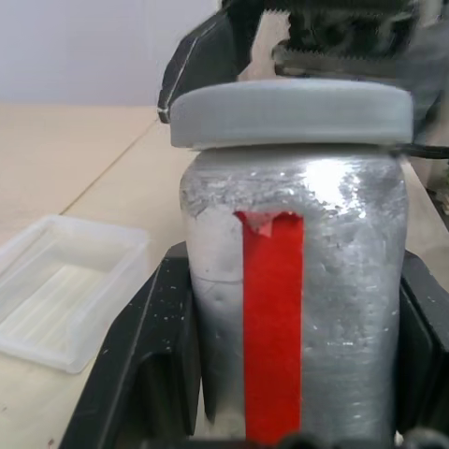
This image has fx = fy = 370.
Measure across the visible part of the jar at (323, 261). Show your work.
Physical span ~ 3.8 cm
Endpoints: (190, 261), (401, 261)
Apparent span = 401 - 190 = 211 px
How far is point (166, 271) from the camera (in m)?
0.075
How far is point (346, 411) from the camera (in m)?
0.063
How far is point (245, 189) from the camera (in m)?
0.059
